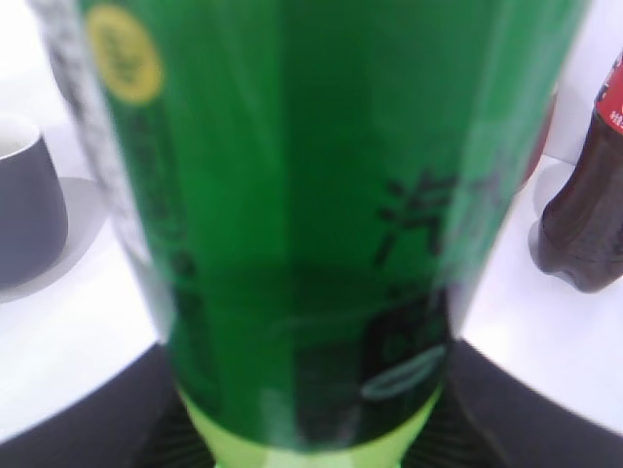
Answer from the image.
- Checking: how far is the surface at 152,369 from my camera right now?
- 0.080 metres
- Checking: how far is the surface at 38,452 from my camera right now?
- 0.057 metres
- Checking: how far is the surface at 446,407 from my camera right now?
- 0.070 metres
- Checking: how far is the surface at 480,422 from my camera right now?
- 0.063 metres
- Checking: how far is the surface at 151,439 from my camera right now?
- 0.061 metres
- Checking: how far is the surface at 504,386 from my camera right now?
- 0.074 metres
